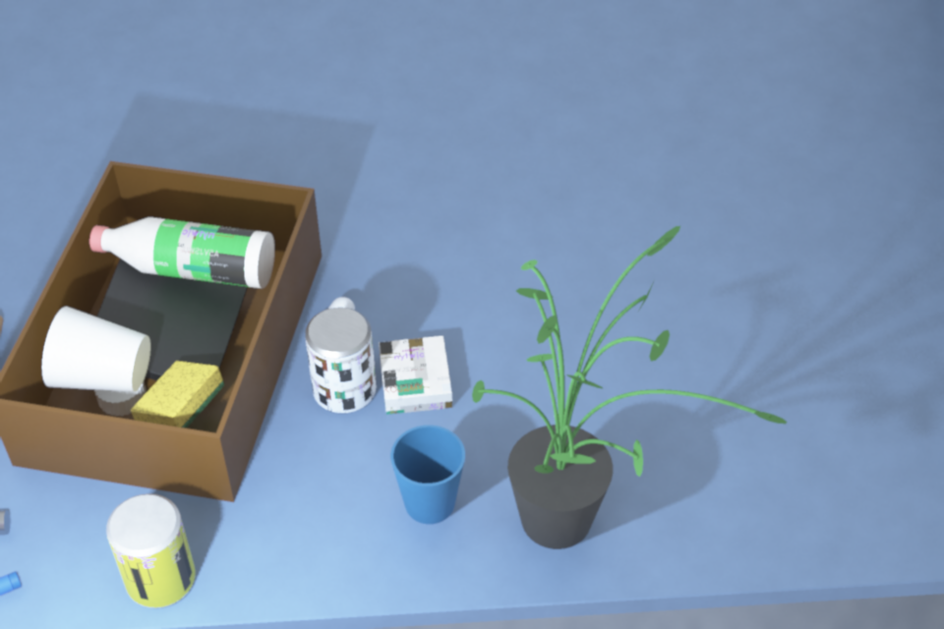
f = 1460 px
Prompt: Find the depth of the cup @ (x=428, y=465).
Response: 1.61 m

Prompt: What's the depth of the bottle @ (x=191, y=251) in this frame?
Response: 1.67 m

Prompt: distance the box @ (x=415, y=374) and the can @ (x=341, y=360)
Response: 0.11 m

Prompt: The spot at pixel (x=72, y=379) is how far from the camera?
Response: 1.60 m

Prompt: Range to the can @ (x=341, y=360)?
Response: 1.62 m

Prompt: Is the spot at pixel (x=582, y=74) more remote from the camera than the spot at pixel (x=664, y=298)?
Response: Yes

